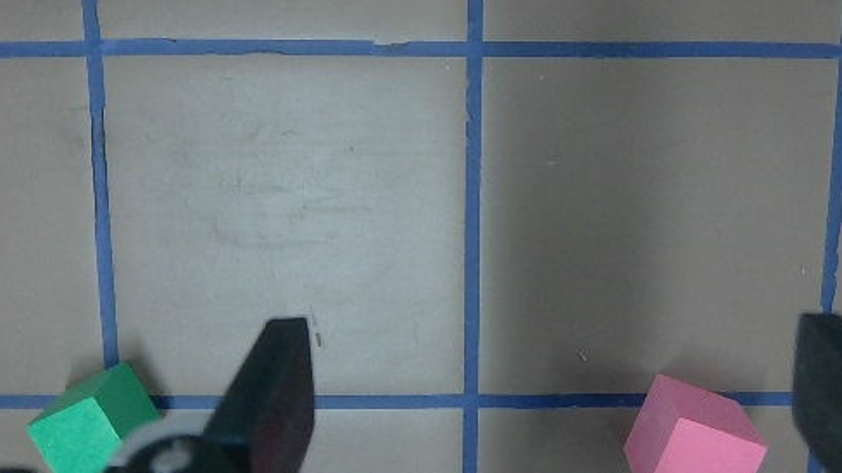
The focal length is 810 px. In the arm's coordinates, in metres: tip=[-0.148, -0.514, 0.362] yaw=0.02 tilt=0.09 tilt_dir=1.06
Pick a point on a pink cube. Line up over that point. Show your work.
Pink cube: pixel (696, 451)
Going straight down, the gripper lands at: (497, 127)
Error right in the picture ≈ 0.114 m
Error up in the picture ≈ -0.193 m
Picture right, in the arm's axes = (cos(yaw), sin(yaw)) = (cos(0.02), sin(0.02)) = (1.000, 0.020)
Picture up, in the arm's axes = (-sin(yaw), cos(yaw)) = (-0.020, 1.000)
Move = error right × picture right + error up × picture up = 0.114 × (1.000, 0.020) + (-0.193) × (-0.020, 1.000) = (0.118, -0.191) m
Target = tip + move = (-0.148, -0.514) + (0.118, -0.191) = (-0.030, -0.705) m
Length of the move = √(0.118² + (-0.191)²) = 0.225 m
Lined up to begin with (within 0.02 m)? 0.225 ≥ 0.02, so no
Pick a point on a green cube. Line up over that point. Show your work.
Green cube: pixel (83, 428)
Going straight down, the gripper lands at: (497, 127)
Error right in the picture ≈ -0.256 m
Error up in the picture ≈ -0.173 m
Picture right, in the arm's axes = (cos(yaw), sin(yaw)) = (cos(0.02), sin(0.02)) = (1.000, 0.020)
Picture up, in the arm's axes = (-sin(yaw), cos(yaw)) = (-0.020, 1.000)
Move = error right × picture right + error up × picture up = -0.256 × (1.000, 0.020) + (-0.173) × (-0.020, 1.000) = (-0.253, -0.178) m
Target = tip + move = (-0.148, -0.514) + (-0.253, -0.178) = (-0.401, -0.692) m
Length of the move = √((-0.253)² + (-0.178)²) = 0.309 m
Lined up to begin with (within 0.02 m)? 0.309 ≥ 0.02, so no
